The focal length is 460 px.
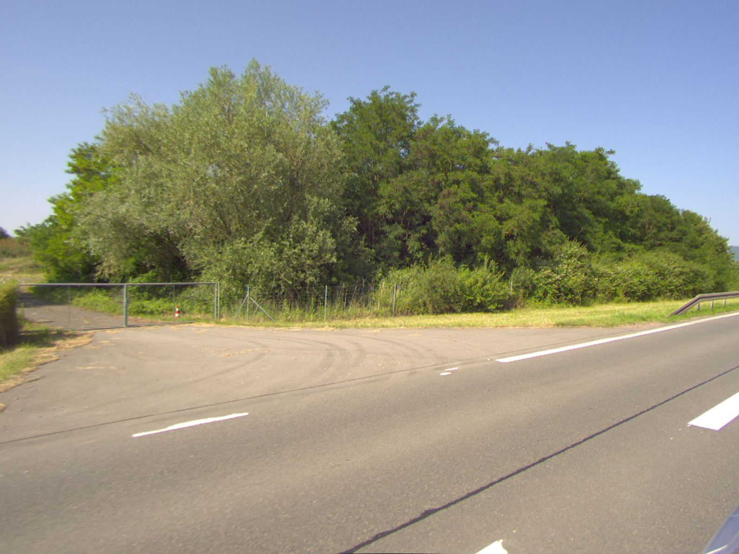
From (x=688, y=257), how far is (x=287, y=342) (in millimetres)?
36095

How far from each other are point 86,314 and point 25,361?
48.3 ft

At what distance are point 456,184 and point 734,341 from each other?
2141 centimetres

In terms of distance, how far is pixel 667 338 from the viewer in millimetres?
10802

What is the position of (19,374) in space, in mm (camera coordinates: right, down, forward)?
(-6112, 1637, 8332)

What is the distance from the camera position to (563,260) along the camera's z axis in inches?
1136

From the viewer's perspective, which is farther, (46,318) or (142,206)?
(142,206)

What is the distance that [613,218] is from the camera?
41972 millimetres

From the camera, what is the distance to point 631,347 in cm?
943

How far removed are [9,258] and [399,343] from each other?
70.8 meters

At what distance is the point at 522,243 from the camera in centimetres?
2651

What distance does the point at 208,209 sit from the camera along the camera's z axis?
63.8 feet

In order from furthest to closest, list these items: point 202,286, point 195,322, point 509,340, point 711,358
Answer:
1. point 202,286
2. point 195,322
3. point 509,340
4. point 711,358

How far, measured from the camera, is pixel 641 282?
103ft

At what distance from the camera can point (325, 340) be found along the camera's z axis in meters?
11.8

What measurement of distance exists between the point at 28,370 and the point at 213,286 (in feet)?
39.1

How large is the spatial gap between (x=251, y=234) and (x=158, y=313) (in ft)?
22.3

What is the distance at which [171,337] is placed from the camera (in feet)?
46.5

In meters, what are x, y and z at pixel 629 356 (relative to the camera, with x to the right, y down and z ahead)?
(4.83, 1.43, 8.33)

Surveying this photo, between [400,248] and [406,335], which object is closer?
[406,335]

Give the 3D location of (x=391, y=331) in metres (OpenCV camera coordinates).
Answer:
(0.68, 1.55, 13.55)

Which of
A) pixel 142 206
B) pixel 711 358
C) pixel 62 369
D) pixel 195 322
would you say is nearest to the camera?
pixel 711 358
